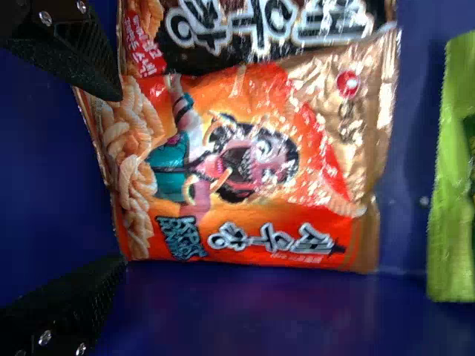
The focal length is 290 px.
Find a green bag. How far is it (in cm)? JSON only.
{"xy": [453, 178], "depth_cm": 17.8}
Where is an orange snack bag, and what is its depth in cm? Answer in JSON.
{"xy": [245, 171], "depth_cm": 19.4}
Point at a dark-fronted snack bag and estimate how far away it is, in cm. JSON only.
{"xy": [267, 22], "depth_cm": 18.6}
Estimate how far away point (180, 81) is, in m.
0.207
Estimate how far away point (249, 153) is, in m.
0.190
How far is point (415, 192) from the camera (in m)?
0.214
